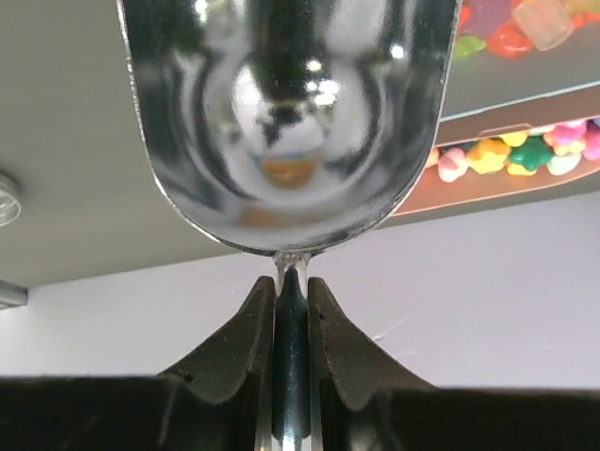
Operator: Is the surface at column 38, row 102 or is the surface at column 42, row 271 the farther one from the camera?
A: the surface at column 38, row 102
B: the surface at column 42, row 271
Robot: B
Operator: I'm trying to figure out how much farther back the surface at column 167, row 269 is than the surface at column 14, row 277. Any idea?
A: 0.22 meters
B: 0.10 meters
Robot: B
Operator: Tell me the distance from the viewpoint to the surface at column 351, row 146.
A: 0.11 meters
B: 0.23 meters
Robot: A
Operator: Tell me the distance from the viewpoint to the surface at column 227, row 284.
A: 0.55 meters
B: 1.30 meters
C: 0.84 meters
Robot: A
